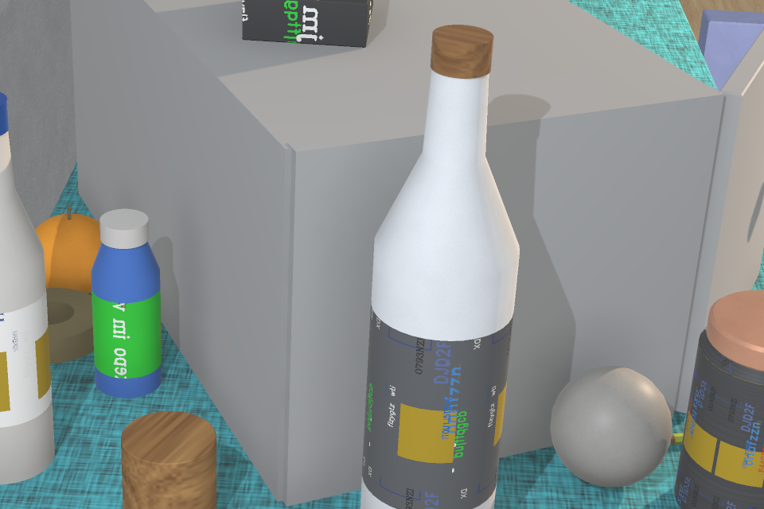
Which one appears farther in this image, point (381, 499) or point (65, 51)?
point (65, 51)

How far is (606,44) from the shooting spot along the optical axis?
99.8cm

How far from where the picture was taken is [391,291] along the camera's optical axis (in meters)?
0.813

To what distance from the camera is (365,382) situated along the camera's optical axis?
913 mm

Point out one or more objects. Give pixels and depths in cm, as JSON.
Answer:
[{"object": "bottle", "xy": [126, 307], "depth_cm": 99.3}]

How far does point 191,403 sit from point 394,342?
0.242 meters

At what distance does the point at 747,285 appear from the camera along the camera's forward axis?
3.827ft

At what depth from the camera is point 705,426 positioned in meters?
0.899

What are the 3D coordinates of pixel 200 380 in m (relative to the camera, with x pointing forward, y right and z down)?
(1.044, -0.119, 0.083)

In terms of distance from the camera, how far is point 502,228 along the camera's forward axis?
2.651ft

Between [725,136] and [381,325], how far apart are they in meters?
0.260

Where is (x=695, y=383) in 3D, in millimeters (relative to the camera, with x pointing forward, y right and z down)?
(905, 179, 74)

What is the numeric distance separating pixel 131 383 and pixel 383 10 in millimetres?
291

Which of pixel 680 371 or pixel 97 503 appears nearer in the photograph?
pixel 97 503

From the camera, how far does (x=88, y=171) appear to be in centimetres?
124.5

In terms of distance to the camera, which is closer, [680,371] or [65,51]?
[680,371]

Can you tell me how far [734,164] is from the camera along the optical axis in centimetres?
96.3

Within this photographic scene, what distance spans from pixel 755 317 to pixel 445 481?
0.199 m
